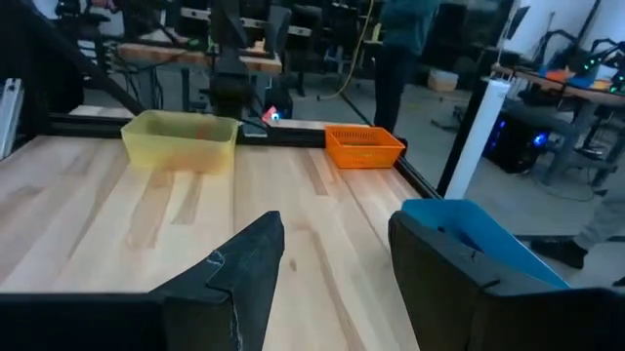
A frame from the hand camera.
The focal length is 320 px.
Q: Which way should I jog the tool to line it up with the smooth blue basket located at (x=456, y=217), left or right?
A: right
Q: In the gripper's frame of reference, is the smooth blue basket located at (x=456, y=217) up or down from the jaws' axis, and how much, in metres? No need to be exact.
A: down: 0.18 metres
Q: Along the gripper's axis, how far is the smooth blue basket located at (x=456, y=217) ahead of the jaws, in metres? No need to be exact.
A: 0.34 metres
